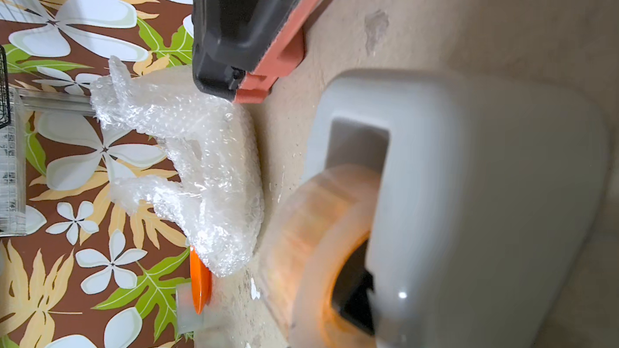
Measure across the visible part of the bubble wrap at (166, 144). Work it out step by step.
Actual span ≈ 17.5 cm
Edges: (91, 91), (262, 213)
Span in pixels = √((262 - 91)² + (213 - 91)²) = 210 px
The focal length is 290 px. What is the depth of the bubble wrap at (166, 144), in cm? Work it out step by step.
Distance from the camera = focal length × actual span / span in pixels = 290 × 17.5 / 210 = 24.2 cm
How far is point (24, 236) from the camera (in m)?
0.664
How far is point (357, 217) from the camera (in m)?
0.062
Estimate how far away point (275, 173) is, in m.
0.244
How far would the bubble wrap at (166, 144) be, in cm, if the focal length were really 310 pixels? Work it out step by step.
Distance from the camera = focal length × actual span / span in pixels = 310 × 17.5 / 210 = 25.8 cm
